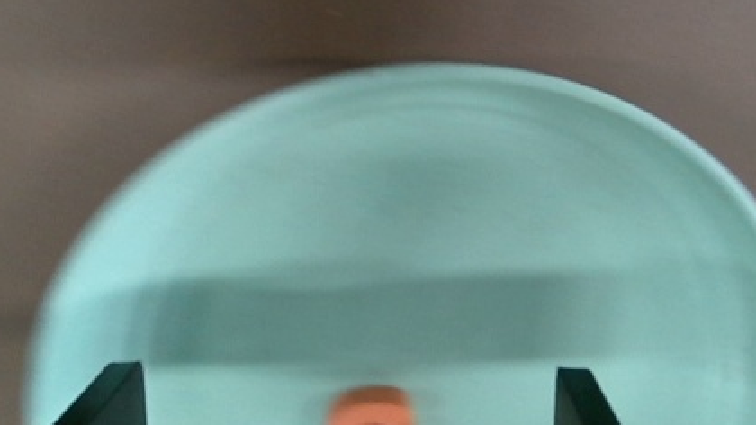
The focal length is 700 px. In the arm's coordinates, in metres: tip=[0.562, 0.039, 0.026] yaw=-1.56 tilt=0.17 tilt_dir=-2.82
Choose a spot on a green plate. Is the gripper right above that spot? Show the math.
Green plate: pixel (440, 233)
Going straight down, the gripper lands at: (356, 319)
Gap right in the image ≈ 0.023 m
Gap up in the image ≈ 0.025 m
Image right, in the arm's axes = (cos(yaw), sin(yaw)) = (cos(-1.56), sin(-1.56)) = (0.011, -1.000)
Image up, in the arm's axes = (-sin(yaw), cos(yaw)) = (1.000, 0.011)
Move = gap right × image right + gap up × image up = 0.023 × (0.011, -1.000) + 0.025 × (1.000, 0.011) = (0.025, -0.023) m
Goal = tip + move = (0.562, 0.039) + (0.025, -0.023) = (0.587, 0.016) m
Distance to move = √(0.025² + (-0.023)²) = 0.034 m
Lined up (within 0.02 m)? 0.034 ≥ 0.02, so no
